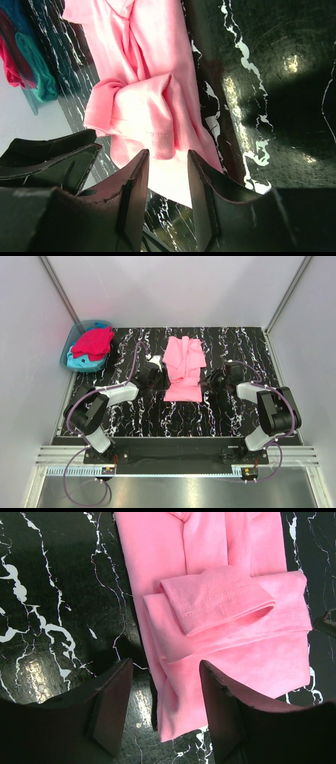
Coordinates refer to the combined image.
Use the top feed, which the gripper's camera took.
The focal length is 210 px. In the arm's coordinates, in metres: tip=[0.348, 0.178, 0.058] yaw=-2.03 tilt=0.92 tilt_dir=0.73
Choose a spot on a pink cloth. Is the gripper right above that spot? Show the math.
Pink cloth: at (141, 89)
Spot straight below the gripper: (192, 141)
Gap right in the picture ≈ -0.042 m
Gap up in the picture ≈ 0.035 m
Picture right, in the arm's axes = (cos(yaw), sin(yaw)) = (cos(-2.03), sin(-2.03)) = (-0.443, -0.896)
Picture up, in the arm's axes = (-sin(yaw), cos(yaw)) = (0.896, -0.443)
Move = gap right × picture right + gap up × picture up = -0.042 × (-0.443, -0.896) + 0.035 × (0.896, -0.443) = (0.050, 0.022) m
Target = tip + move = (0.348, 0.178) + (0.050, 0.022) = (0.398, 0.200) m
Length of the move = √(0.050² + 0.022²) = 0.055 m
Lined up (within 0.02 m)? 0.055 ≥ 0.02, so no
